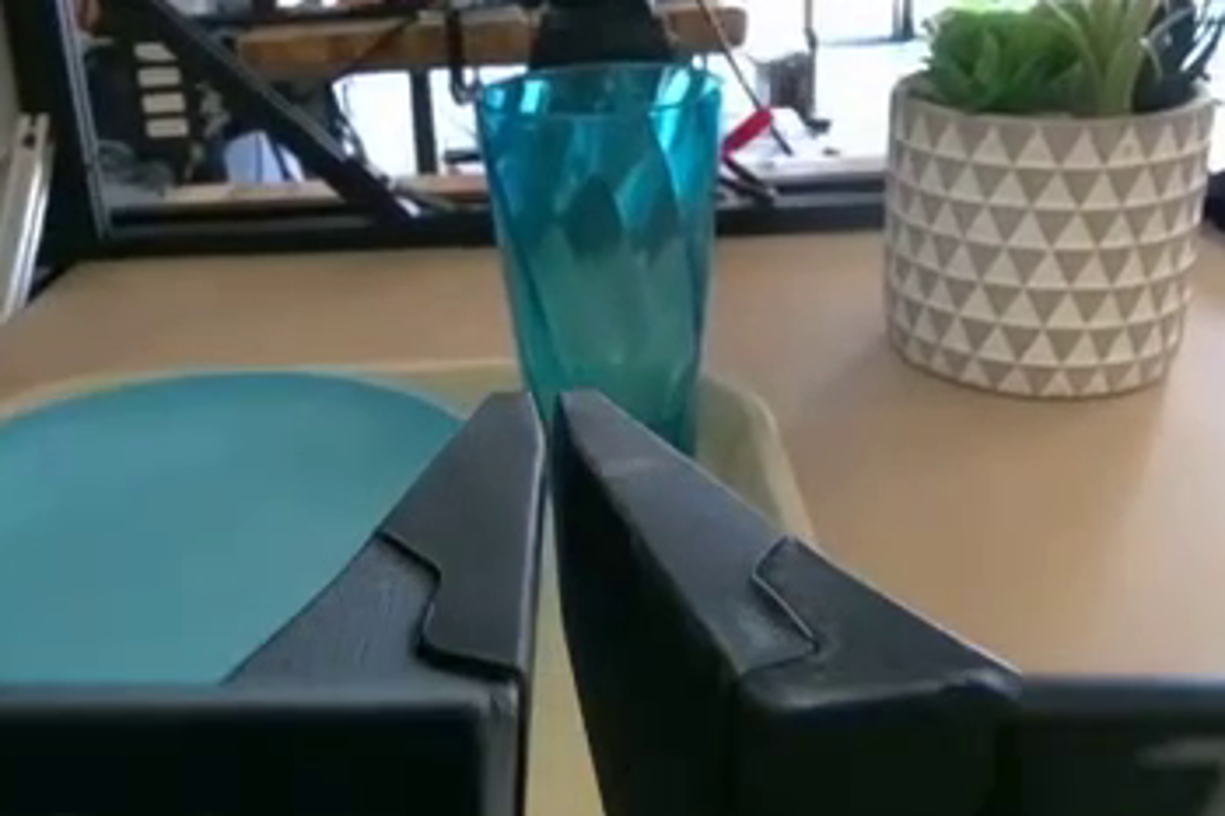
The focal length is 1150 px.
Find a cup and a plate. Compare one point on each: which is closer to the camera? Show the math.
Cup: pixel (596, 131), depth ≈ 40.5 cm
Plate: pixel (106, 541), depth ≈ 44.6 cm
Depths: 40.5 < 44.6
Closer to the camera: cup
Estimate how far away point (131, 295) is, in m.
0.752
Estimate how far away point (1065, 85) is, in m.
0.489
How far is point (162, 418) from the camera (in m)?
0.511
